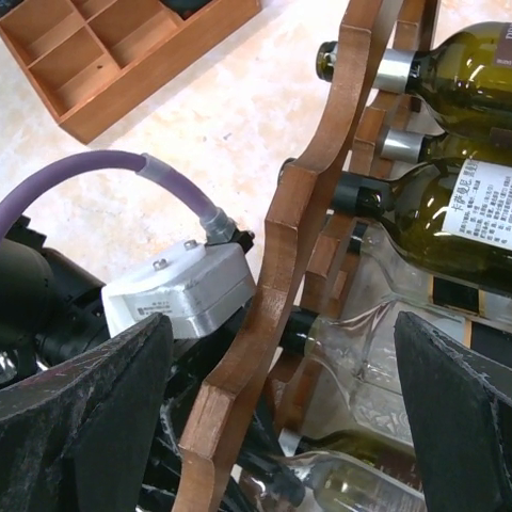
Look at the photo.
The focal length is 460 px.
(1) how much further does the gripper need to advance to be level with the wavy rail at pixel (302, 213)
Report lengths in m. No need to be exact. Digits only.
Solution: 0.06
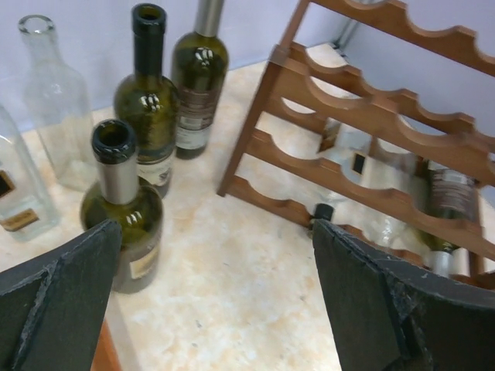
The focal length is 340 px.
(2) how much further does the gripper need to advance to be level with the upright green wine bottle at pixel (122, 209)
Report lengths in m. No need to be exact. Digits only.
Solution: 0.08
